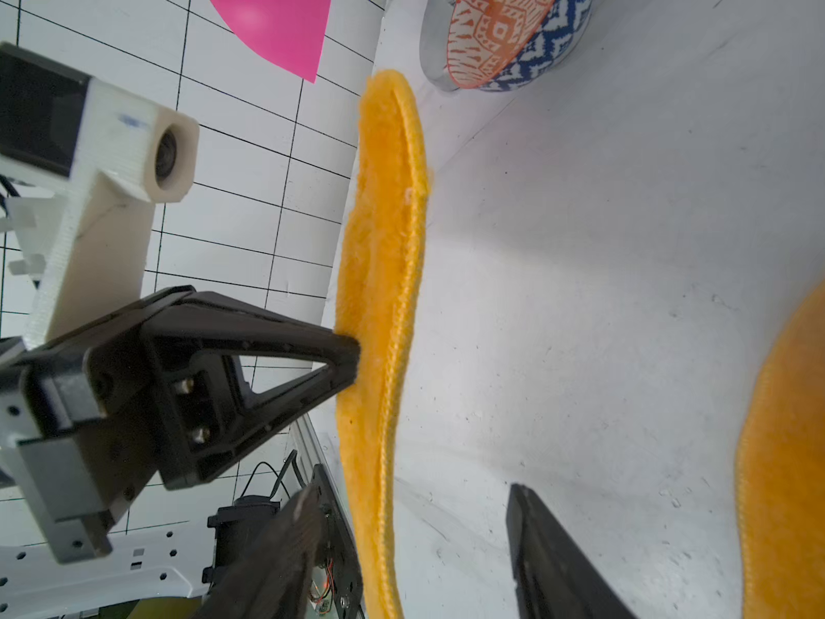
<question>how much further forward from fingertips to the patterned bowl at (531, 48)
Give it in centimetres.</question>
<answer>18 centimetres</answer>
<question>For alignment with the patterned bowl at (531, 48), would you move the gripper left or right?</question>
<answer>right</answer>
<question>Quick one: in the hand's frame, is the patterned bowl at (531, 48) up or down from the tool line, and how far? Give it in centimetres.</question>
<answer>12 centimetres up</answer>
